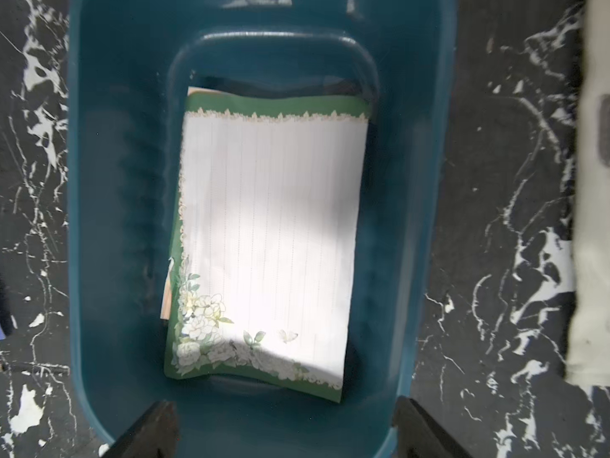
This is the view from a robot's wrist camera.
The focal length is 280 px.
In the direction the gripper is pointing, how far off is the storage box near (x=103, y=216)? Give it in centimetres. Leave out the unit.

7.8

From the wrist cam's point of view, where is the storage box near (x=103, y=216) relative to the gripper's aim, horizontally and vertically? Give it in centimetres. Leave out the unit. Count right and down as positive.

(-9.7, -3.8)

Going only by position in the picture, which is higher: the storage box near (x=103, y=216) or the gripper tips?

the storage box near (x=103, y=216)

